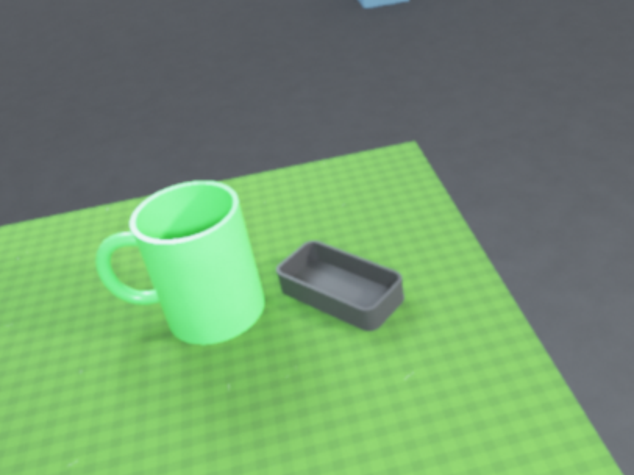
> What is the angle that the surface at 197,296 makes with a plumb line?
roughly 0 deg
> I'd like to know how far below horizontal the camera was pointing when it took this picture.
roughly 36 deg
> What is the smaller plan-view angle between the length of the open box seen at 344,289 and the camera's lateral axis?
roughly 40 deg
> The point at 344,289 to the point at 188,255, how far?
roughly 13.1 centimetres
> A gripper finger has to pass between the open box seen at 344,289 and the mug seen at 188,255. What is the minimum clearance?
roughly 1.4 centimetres
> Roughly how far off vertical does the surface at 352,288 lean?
roughly 90 deg
